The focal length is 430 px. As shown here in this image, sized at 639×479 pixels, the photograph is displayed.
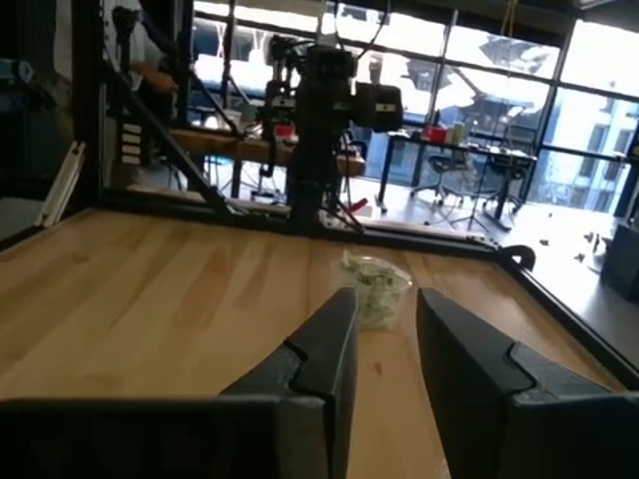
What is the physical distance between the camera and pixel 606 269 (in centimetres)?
329.1

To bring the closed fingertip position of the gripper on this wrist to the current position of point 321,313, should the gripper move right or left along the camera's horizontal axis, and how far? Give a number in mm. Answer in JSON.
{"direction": "left", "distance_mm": 19}

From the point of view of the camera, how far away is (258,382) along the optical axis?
0.206ft

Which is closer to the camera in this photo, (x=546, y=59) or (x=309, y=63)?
(x=309, y=63)

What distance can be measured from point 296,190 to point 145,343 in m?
0.400

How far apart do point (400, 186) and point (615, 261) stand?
2136mm

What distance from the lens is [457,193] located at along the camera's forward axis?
451.4 centimetres

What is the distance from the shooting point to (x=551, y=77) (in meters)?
4.343

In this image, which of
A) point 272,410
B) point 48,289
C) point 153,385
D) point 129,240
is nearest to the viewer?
point 272,410

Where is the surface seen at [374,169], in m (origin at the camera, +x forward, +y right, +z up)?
(4.500, 0.587, 0.731)

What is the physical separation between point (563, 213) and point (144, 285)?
4915 millimetres

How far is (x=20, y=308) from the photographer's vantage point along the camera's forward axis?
1.460ft

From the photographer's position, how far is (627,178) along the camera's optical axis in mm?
4311

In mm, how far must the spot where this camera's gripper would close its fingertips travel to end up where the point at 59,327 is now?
413

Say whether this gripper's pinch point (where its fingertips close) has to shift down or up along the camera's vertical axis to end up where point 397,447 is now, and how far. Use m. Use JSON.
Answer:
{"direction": "down", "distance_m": 0.142}

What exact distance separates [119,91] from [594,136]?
5079mm

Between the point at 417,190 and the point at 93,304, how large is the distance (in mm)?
4338

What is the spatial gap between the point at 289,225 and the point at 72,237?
0.323 meters

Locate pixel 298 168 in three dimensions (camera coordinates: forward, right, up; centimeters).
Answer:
(72.8, -3.2, 11.9)

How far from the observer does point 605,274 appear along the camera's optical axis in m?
3.294

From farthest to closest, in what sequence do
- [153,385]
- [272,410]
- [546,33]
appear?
[546,33]
[153,385]
[272,410]

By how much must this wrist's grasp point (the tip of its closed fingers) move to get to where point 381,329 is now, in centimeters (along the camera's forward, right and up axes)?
(38.8, 5.3, -8.6)

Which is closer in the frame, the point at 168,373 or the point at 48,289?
the point at 168,373

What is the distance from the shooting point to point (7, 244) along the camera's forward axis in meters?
0.577

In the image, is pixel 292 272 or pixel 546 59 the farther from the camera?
pixel 546 59

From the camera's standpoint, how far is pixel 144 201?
0.774 meters

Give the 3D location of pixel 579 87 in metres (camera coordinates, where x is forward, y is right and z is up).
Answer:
(4.345, 2.766, 1.620)
